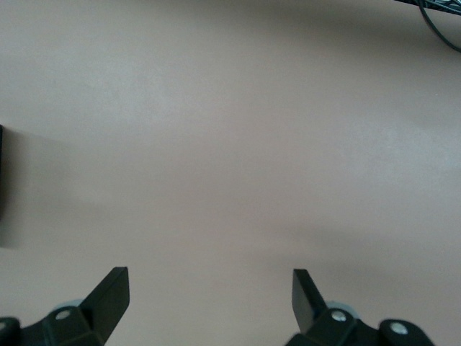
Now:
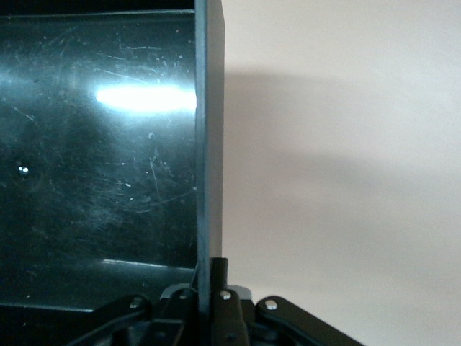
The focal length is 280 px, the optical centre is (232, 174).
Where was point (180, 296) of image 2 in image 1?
on the gripper
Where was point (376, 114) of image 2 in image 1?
[304, 157]
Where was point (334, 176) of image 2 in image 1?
[283, 192]
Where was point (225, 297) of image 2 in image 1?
on the gripper
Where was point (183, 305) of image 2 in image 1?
on the gripper
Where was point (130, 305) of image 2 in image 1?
on the gripper
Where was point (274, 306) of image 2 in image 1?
on the gripper
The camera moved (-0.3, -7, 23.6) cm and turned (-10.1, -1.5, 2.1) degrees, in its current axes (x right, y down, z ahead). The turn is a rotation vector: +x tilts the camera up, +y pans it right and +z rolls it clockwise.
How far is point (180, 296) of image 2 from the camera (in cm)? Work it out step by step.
Match in image 1: it moves with the camera, so can't triangulate
Depth: about 11.6 cm
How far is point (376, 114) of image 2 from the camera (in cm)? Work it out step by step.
Match in image 1: (304, 157)
Lens distortion: small
With the camera's turn undone = (304, 157) rotated by (10.1, 1.5, -2.1) degrees = (312, 103)
Shift in x = 312 - 376 = -64 px
Pixels from centre = 312 - 232 = 80 px
Depth = (focal length * move right - pixels from centre * move ahead) / shift = (280 * (-0.3) - 80 * 23.6) / (-64) = (-84 - 1888) / (-64) = -1972 / (-64) = 30.8 cm
